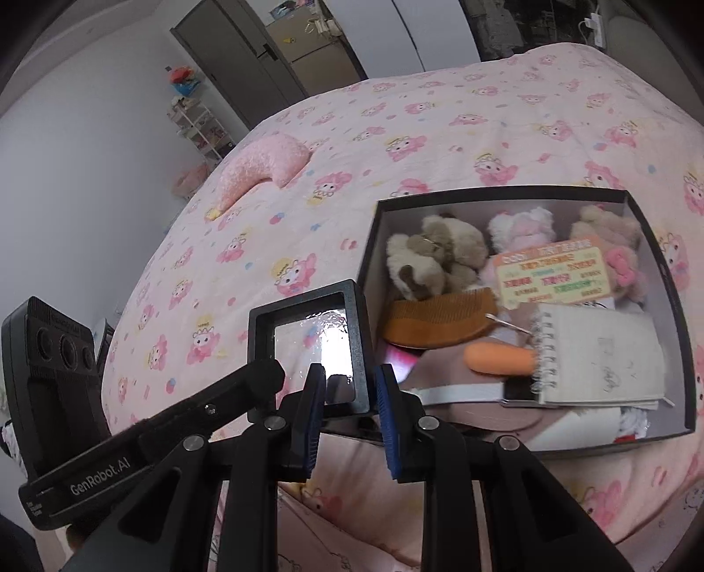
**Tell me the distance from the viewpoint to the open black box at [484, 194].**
I'd estimate 23.6 cm.

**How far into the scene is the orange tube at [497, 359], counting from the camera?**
15.9 cm from the camera.

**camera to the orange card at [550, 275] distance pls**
It's 17.3 cm away.

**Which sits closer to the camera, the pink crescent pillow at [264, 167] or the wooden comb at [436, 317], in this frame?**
The closer one is the wooden comb.

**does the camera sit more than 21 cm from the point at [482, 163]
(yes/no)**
Yes.

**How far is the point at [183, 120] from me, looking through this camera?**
About 168.1 cm.

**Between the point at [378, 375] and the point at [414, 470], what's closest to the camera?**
The point at [414, 470] sits closer.

